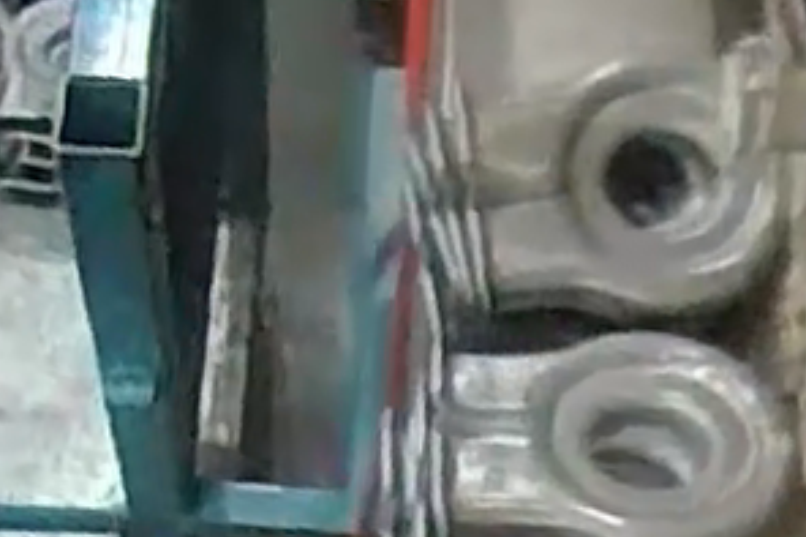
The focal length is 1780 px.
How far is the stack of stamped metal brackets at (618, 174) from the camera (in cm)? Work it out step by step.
Endpoints: (411, 191), (783, 188)
True span ~ 13.8 cm
Span in pixels = sqrt((783 - 411)**2 + (191 - 188)**2) = 372 px
Distance from the camera = focal length * true span / span in pixels = 1780 * 13.8 / 372 = 66.0 cm
